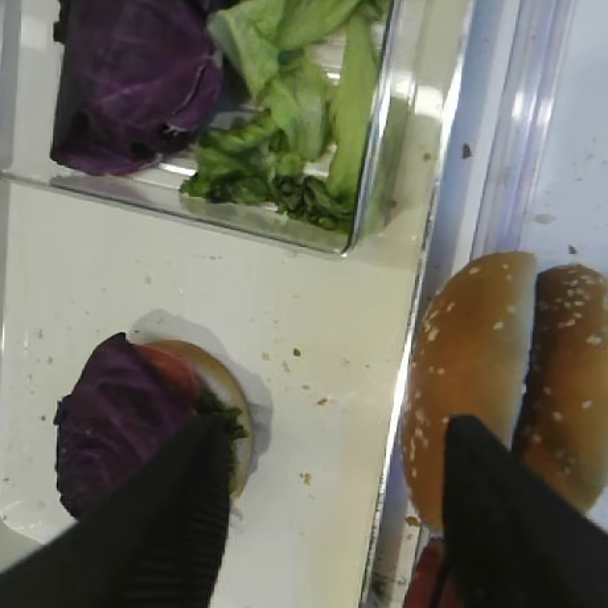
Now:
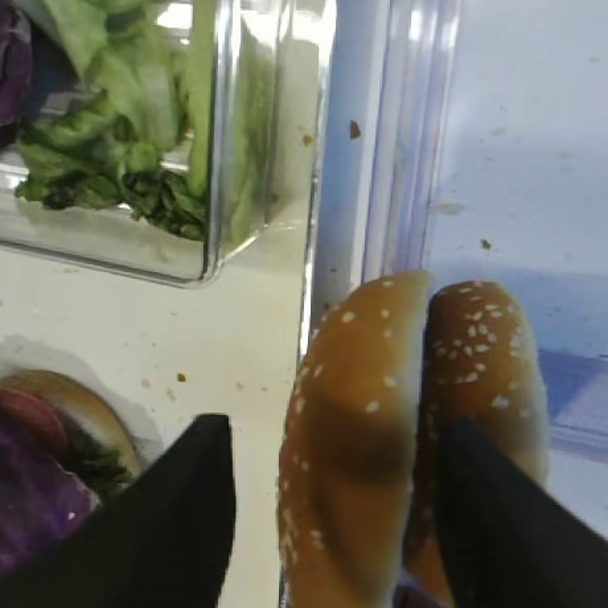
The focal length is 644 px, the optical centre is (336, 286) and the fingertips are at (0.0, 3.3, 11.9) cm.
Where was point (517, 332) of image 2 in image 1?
[607, 294]
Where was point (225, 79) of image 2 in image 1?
[381, 99]
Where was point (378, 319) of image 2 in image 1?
[500, 269]
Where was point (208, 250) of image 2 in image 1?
[353, 229]
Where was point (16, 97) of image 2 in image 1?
[203, 109]
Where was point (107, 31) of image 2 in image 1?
[278, 63]
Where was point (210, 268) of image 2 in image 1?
[352, 245]
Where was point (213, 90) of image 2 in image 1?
[372, 105]
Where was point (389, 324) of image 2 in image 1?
[509, 273]
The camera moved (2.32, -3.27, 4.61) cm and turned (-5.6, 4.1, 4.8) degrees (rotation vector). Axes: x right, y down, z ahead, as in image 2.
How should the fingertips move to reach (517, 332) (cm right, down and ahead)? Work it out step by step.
Match in image 1: (607, 294)
Lens distortion: small
With the camera's turn undone = (607, 294) rotated by (5.6, -4.1, -4.8) degrees = (553, 211)
Disparity in y = 211 − 332 = -121 px
Pixels from centre = 211 − 286 = -75 px
Depth = (focal length × move down − pixels from centre × move ahead) ÷ disparity = (644 × (-3.27) − (-75) × 4.61) ÷ (-121) = (-2105.88 − (-345.75)) ÷ (-121) = -1760.13 ÷ (-121) = 14.5 cm
Right of the camera = (x − centre x) × depth ÷ focal length = (517 − 336) × 14.5 ÷ 644 = 4.1 cm
Down from the camera = (y − centre y) × depth ÷ focal length = (332 − 286) × 14.5 ÷ 644 = 1.0 cm
From the fingertips = (right, down, depth) − fingertips = (4.1, 1.0, 14.5) − (0.0, 3.3, 11.9) = (4.1, -2.3, 2.6) cm
If I closed now, would that point be between the fingertips? no
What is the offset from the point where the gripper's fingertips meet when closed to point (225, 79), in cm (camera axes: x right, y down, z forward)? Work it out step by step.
Match in image 1: (381, 99)
Lens distortion: small
With the camera's turn undone = (381, 99) rotated by (5.6, -4.1, -4.8) degrees = (317, 28)
Disparity in x = 317 − 225 = 92 px
Pixels from centre = 317 − 336 = -19 px
Depth = (focal length × move right − pixels from centre × move ahead) ÷ disparity = (644 × 2.32 − (-19) × 4.61) ÷ 92 = (1494.08 − (-87.59)) ÷ 92 = 1581.67 ÷ 92 = 17.2 cm
Right of the camera = (x − centre x) × depth ÷ focal length = (225 − 336) × 17.2 ÷ 644 = -3.0 cm
Down from the camera = (y − centre y) × depth ÷ focal length = (79 − 286) × 17.2 ÷ 644 = -5.5 cm
From the fingertips = (right, down, depth) − fingertips = (-3.0, -5.5, 17.2) − (0.0, 3.3, 11.9) = (-3.0, -8.8, 5.3) cm
If I closed now, would that point be between the fingertips? no
